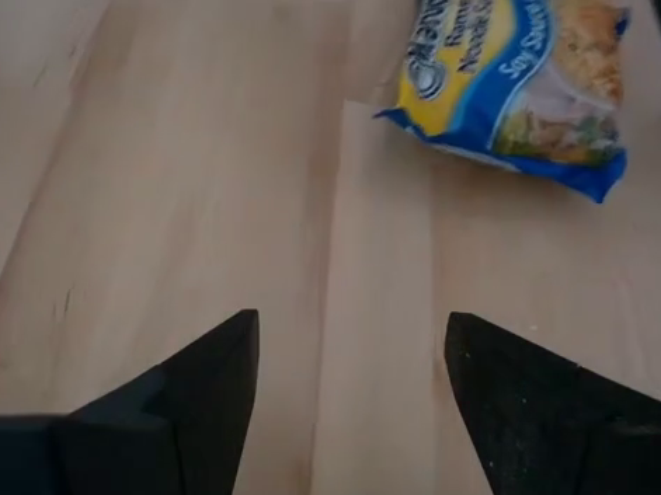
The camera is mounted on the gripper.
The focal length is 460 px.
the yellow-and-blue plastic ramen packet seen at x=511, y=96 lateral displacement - 0.08 metres right
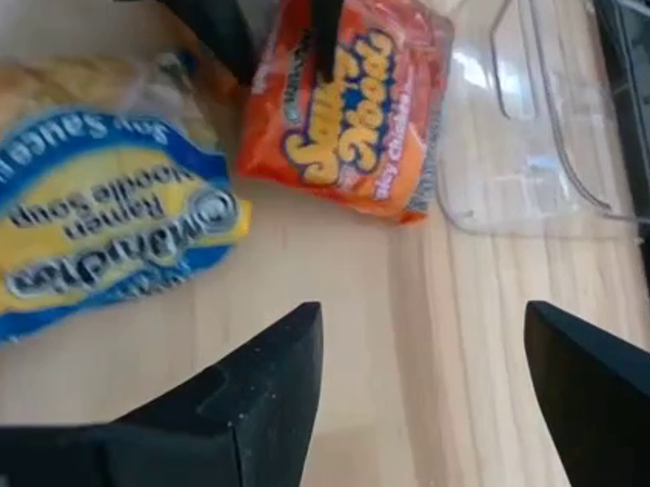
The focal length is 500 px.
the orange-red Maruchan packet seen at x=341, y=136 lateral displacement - 0.03 metres left
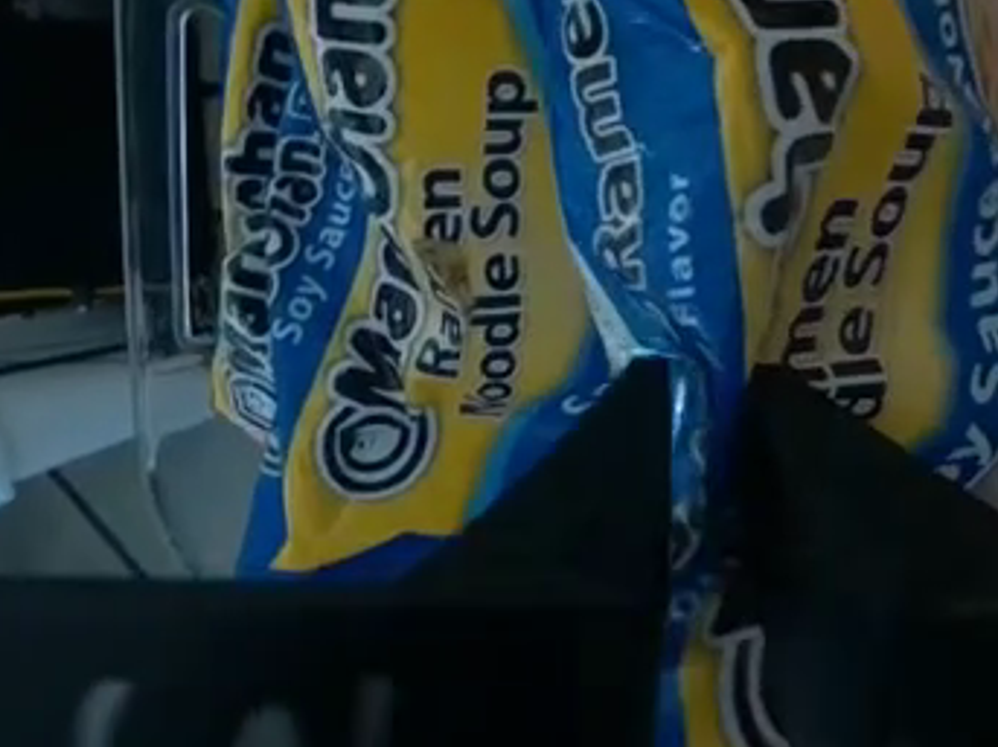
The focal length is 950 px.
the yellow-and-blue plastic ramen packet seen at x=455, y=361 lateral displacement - 0.04 metres left
